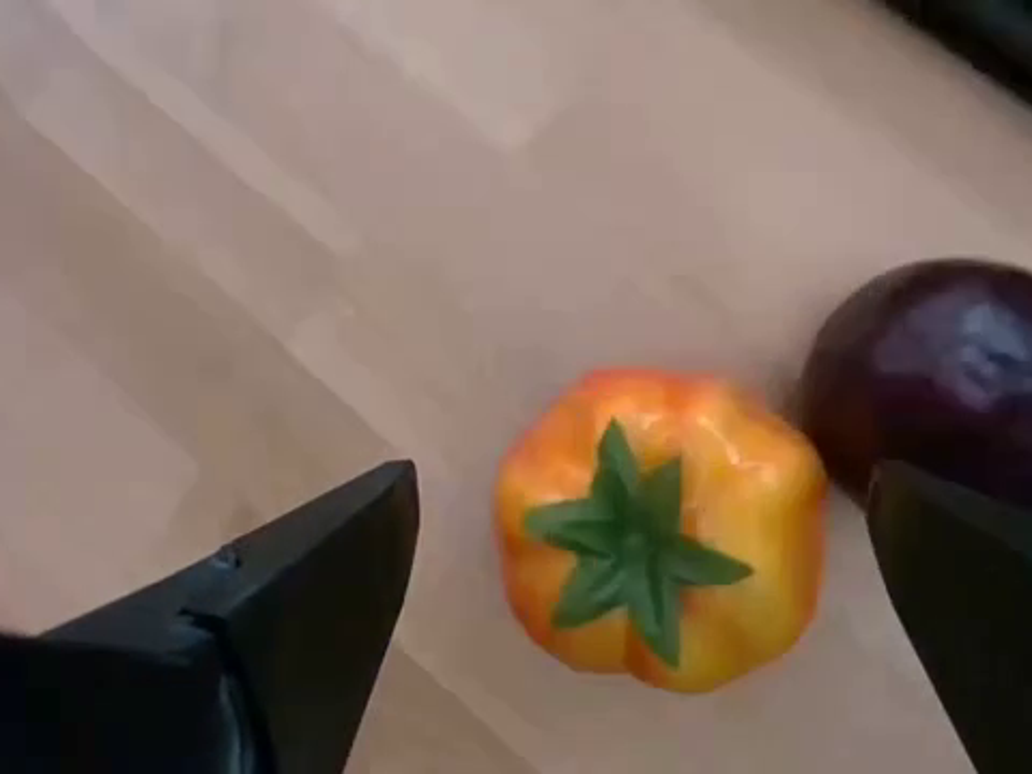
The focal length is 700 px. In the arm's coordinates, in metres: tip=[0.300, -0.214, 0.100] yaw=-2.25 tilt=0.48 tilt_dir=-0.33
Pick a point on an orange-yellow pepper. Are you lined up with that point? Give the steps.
Orange-yellow pepper: at (658, 527)
Going straight down, the gripper lands at: (655, 493)
Error right in the image ≈ 0.001 m
Error up in the image ≈ -0.007 m
Image right, in the arm's axes = (cos(yaw), sin(yaw)) = (cos(-2.25), sin(-2.25)) = (-0.628, -0.778)
Image up, in the arm's axes = (-sin(yaw), cos(yaw)) = (0.778, -0.628)
Move = error right * image right + error up * image up = 0.001 * (-0.628, -0.778) + (-0.007) * (0.778, -0.628) = (-0.006, 0.004) m
New position = tip + move = (0.300, -0.214) + (-0.006, 0.004) = (0.294, -0.210) m
Distance to move = sqrt((-0.006)^2 + 0.004^2) = 0.007 m
Lined up (within 0.02 m)? 0.007 < 0.02, so yes
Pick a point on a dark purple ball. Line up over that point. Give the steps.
Dark purple ball: at (964, 381)
Going straight down, the gripper lands at: (655, 493)
Error right in the image ≈ 0.064 m
Error up in the image ≈ 0.024 m
Image right, in the arm's axes = (cos(yaw), sin(yaw)) = (cos(-2.25), sin(-2.25)) = (-0.628, -0.778)
Image up, in the arm's axes = (-sin(yaw), cos(yaw)) = (0.778, -0.628)
Move = error right * image right + error up * image up = 0.064 * (-0.628, -0.778) + 0.024 * (0.778, -0.628) = (-0.022, -0.065) m
New position = tip + move = (0.300, -0.214) + (-0.022, -0.065) = (0.278, -0.279) m
Distance to move = sqrt((-0.022)^2 + (-0.065)^2) = 0.069 m
Lined up before moving (within 0.02 m)? 0.069 >= 0.02, so no
